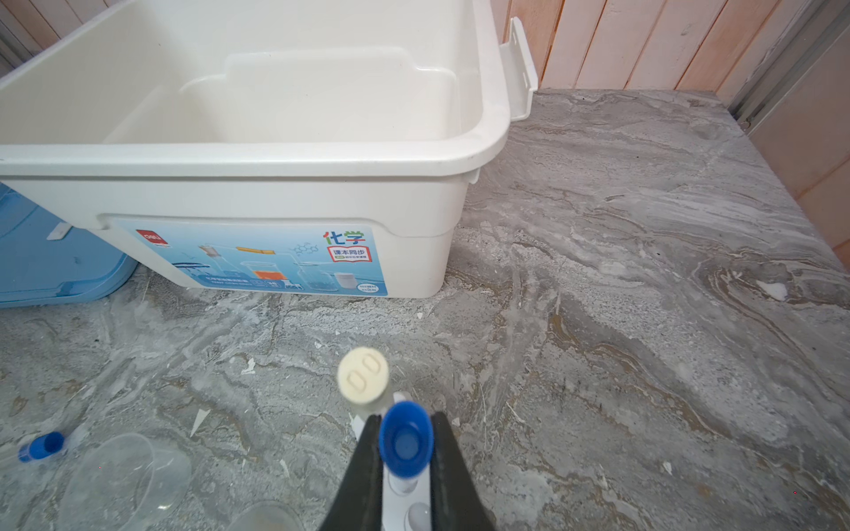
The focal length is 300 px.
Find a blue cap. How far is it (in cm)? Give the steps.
Pixel: (405, 437)
Edges: (379, 440), (433, 440)
Apparent span = 433 - 379 = 54 px
Real span: about 1.4 cm
Depth = focal length * real span / apparent span = 300 * 1.4 / 54 = 7.8 cm
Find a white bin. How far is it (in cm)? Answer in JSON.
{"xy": [187, 105], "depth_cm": 32.1}
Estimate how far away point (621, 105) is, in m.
0.420
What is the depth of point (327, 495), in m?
0.206
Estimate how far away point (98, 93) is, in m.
0.244
